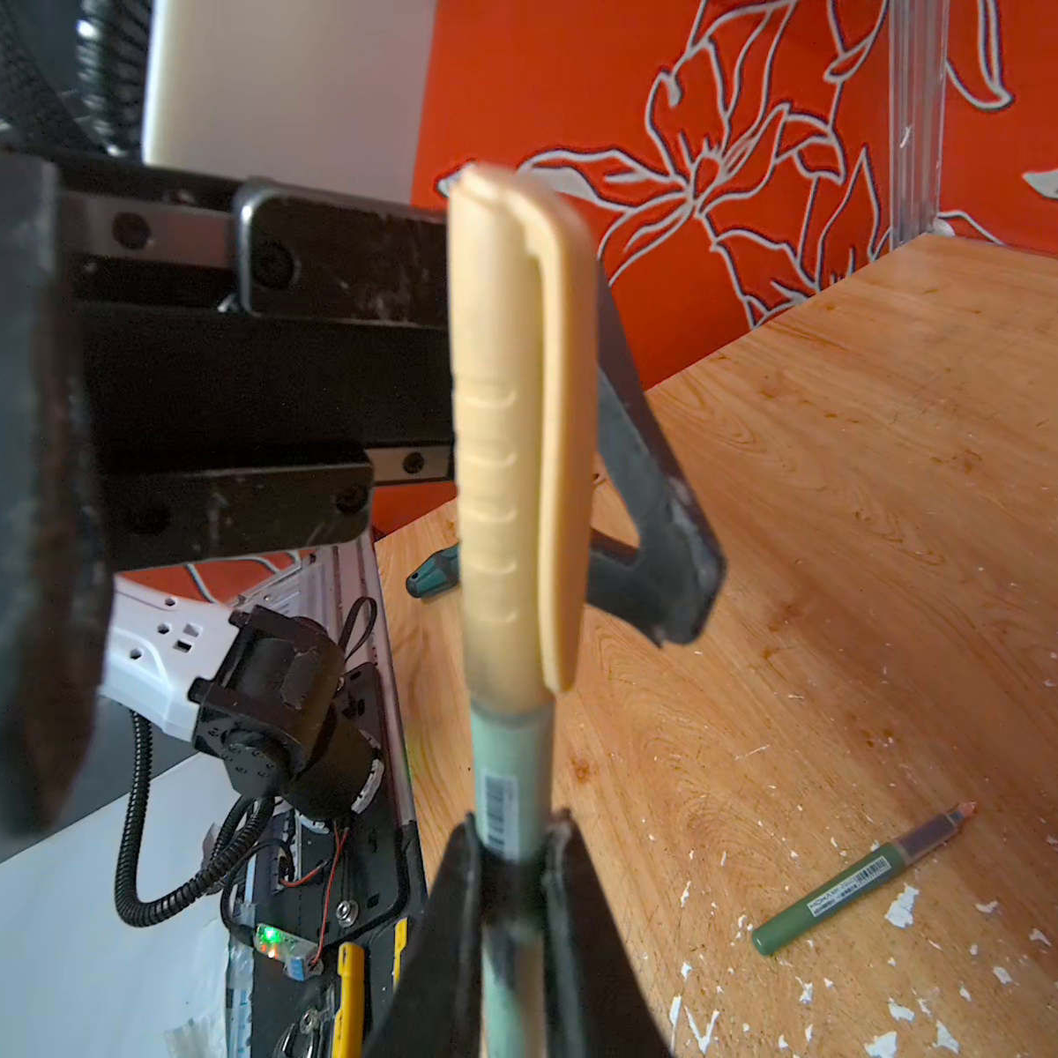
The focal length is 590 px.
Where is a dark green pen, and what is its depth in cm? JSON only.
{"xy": [890, 861], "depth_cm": 28.6}
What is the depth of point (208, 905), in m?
0.420
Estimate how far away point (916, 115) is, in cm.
63.1
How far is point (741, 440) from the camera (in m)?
0.556
